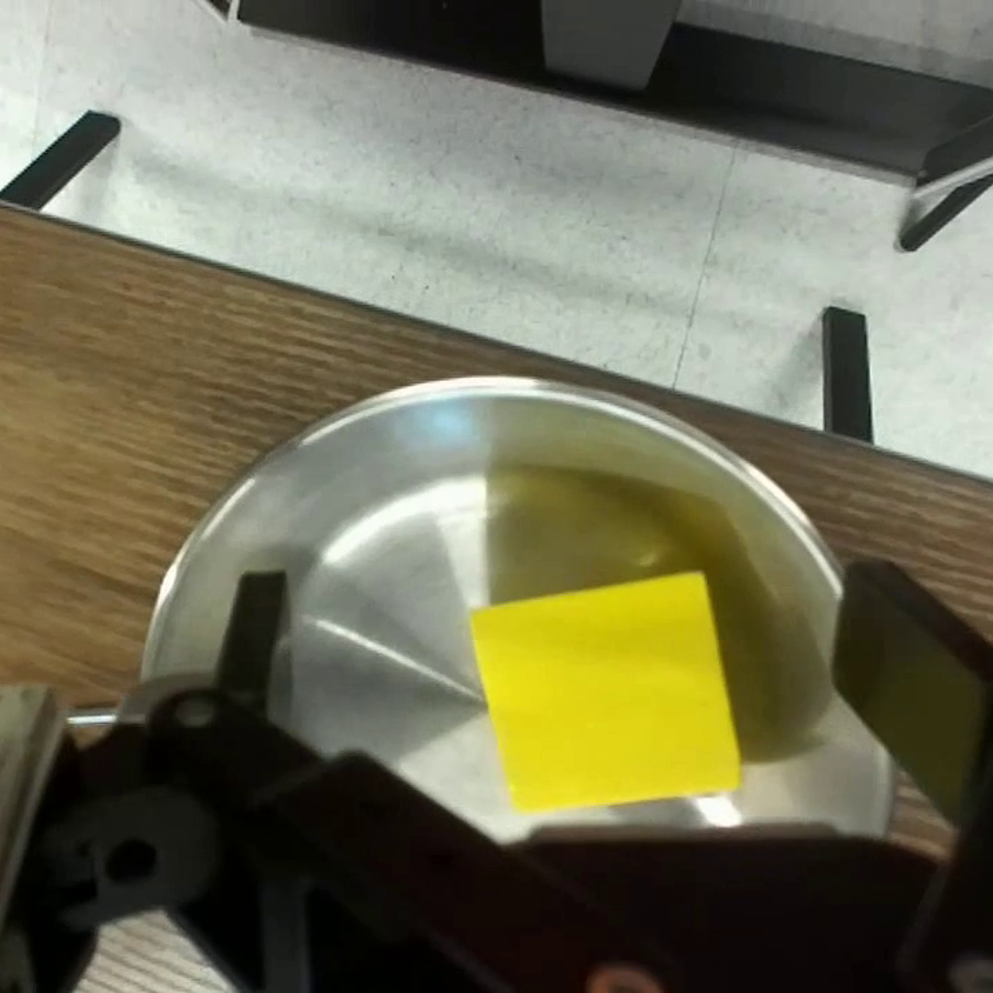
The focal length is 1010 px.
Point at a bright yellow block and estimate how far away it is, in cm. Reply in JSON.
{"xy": [599, 657], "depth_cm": 17.8}
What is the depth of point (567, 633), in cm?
17.9
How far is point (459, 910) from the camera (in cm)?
7.8
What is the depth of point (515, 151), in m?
0.865
